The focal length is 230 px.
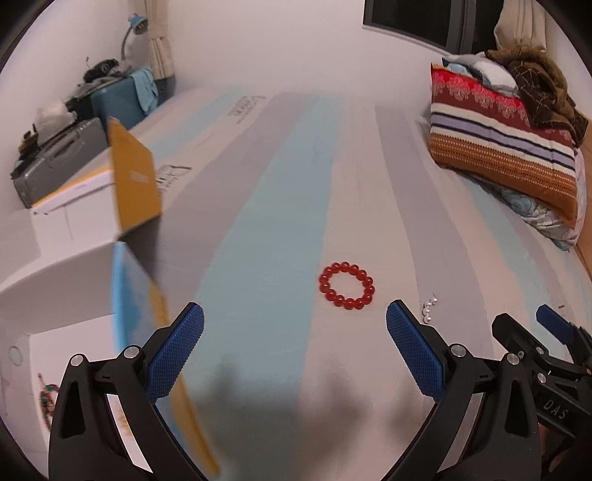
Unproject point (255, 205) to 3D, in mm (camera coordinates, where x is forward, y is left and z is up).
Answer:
(403, 70, 67)

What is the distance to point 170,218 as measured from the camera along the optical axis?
366mm

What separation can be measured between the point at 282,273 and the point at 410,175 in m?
0.461

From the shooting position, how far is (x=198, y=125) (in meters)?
0.681

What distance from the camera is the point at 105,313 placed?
221 millimetres

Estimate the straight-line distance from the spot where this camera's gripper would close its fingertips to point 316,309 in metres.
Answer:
0.152

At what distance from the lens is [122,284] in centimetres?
14.7

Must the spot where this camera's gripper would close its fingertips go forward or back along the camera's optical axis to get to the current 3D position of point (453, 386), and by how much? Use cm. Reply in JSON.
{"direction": "back", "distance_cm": 8.4}

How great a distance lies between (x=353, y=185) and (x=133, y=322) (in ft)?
1.524

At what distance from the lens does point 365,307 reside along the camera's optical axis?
0.277 meters

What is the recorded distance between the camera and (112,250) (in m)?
0.169

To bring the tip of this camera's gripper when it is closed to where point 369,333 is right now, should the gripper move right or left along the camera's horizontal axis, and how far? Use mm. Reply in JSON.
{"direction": "right", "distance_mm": 92}

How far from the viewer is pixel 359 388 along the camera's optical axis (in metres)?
0.206

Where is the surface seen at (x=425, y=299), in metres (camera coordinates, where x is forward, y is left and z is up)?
(0.285, -0.190, -0.081)

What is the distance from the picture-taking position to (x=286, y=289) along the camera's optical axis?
0.289 meters

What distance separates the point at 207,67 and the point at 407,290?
128.0 cm

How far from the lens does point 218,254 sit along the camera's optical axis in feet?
1.046

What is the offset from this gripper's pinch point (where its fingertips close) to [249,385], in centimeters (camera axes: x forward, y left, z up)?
(7.4, 4.8, -11.7)

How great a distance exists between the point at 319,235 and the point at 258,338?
0.187 metres

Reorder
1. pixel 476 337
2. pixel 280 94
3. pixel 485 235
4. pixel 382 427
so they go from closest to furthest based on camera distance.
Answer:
pixel 382 427, pixel 476 337, pixel 485 235, pixel 280 94

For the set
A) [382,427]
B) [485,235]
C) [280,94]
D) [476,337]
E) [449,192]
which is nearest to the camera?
[382,427]

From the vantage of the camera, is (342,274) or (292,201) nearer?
(342,274)

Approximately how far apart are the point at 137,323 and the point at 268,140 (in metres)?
0.587

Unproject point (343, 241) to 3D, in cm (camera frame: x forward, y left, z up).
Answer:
(35.6, -7.8, 0.2)

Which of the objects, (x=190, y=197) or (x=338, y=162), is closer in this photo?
(x=190, y=197)

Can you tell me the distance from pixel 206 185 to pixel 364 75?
905 mm

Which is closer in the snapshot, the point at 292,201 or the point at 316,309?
the point at 316,309
